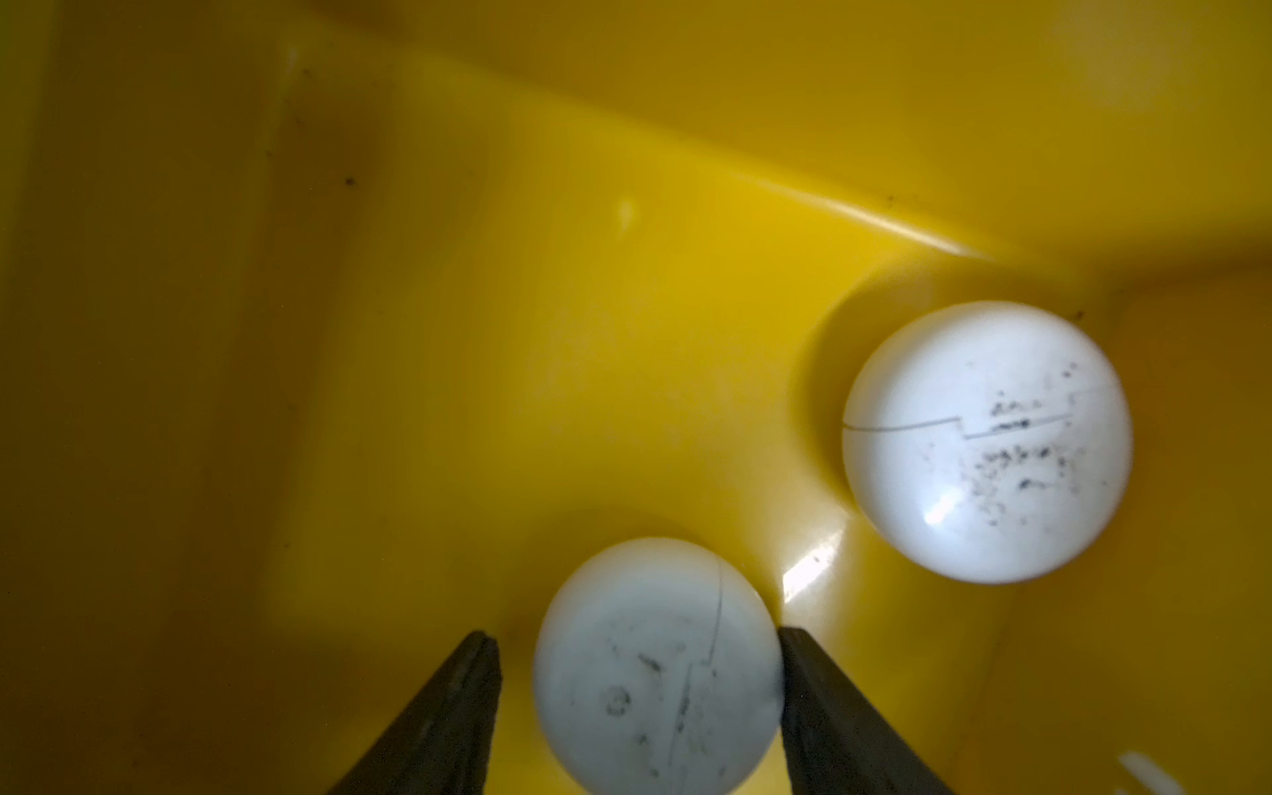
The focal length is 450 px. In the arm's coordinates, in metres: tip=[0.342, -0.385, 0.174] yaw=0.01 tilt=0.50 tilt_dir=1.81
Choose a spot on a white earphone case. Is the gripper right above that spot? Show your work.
White earphone case: pixel (655, 675)
Going straight down, the gripper lands at: (635, 646)
Error right in the picture ≈ 0.005 m
Error up in the picture ≈ 0.004 m
Picture right, in the arm's axes = (cos(yaw), sin(yaw)) = (cos(0.01), sin(0.01)) = (1.000, 0.010)
Picture up, in the arm's axes = (-sin(yaw), cos(yaw)) = (-0.010, 1.000)
Move = error right × picture right + error up × picture up = 0.005 × (1.000, 0.010) + 0.004 × (-0.010, 1.000) = (0.005, 0.004) m
Target = tip + move = (0.342, -0.385) + (0.005, 0.004) = (0.347, -0.381) m
Distance to move = √(0.005² + 0.004²) = 0.006 m
Lined up (within 0.02 m)? 0.006 < 0.02, so yes
